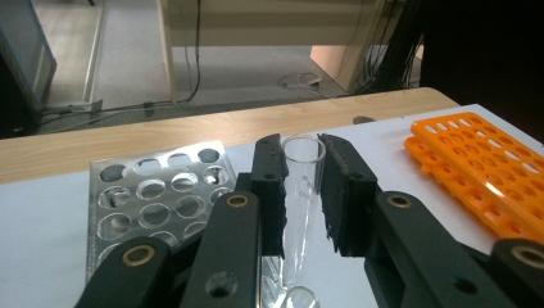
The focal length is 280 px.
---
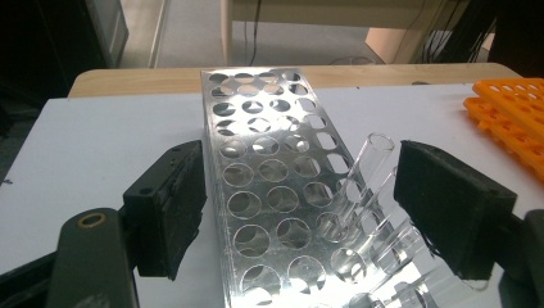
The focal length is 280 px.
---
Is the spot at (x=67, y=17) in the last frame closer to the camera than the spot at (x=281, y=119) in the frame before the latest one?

no

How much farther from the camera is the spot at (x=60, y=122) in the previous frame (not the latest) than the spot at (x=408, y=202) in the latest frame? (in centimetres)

124.2

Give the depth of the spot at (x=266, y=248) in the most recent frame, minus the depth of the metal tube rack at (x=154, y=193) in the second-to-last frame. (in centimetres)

-4.8

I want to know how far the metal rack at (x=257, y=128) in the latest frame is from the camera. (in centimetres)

21.4

